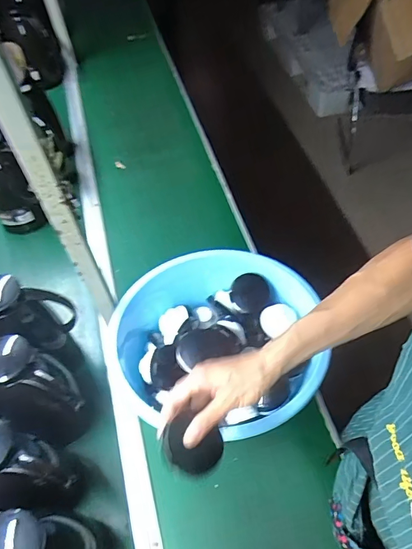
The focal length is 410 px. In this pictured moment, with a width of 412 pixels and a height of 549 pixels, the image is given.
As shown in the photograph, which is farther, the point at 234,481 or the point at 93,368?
the point at 93,368

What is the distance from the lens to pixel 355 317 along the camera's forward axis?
443 millimetres

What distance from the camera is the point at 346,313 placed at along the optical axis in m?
0.444

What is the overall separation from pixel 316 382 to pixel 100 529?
427mm

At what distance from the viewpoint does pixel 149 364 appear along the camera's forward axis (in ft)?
2.276

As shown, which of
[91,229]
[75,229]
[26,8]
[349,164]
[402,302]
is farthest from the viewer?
[349,164]

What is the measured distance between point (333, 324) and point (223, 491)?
1.257 feet

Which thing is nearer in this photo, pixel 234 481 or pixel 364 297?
pixel 364 297

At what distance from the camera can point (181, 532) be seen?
23.71 inches

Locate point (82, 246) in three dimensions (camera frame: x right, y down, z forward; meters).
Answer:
(-0.184, -0.033, 0.652)

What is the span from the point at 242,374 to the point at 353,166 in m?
2.138

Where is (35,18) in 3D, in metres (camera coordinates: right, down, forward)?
(-0.534, -0.780, 1.514)

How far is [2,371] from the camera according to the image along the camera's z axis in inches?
24.45

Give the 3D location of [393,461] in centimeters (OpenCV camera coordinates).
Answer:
(21.4, 21.5, 43.0)

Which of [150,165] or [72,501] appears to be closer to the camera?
[72,501]

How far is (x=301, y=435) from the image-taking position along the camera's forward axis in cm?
67.6

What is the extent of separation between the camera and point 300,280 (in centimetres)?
76.6

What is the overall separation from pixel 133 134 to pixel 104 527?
110.4 centimetres

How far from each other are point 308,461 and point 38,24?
1.558 meters

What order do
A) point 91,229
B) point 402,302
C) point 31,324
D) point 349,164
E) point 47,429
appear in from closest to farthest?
point 402,302 < point 47,429 < point 31,324 < point 91,229 < point 349,164

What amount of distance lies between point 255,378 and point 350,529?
0.775ft

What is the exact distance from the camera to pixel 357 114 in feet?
7.862

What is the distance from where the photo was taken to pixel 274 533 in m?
0.599
